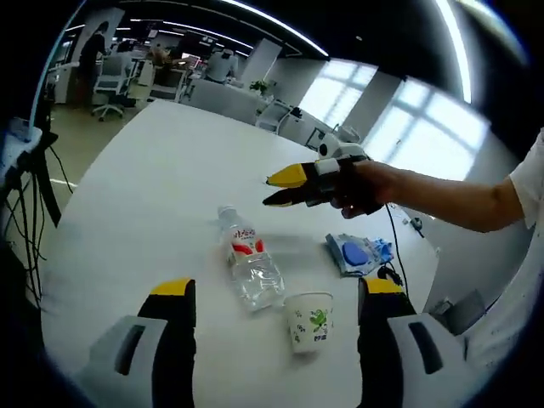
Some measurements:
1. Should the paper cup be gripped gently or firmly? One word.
Gently
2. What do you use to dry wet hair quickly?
A hair dryer
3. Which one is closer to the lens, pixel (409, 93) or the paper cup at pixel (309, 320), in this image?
the paper cup at pixel (309, 320)
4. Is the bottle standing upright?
No, the bottle is lying on its side.
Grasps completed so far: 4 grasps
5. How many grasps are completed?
4 grasps have been completed.
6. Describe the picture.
A person holds a yellow-tipped gripper over a white table with a clear bottle, a paper cup and a blue packet, in a bright office.
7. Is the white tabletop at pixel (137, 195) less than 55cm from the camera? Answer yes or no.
yes
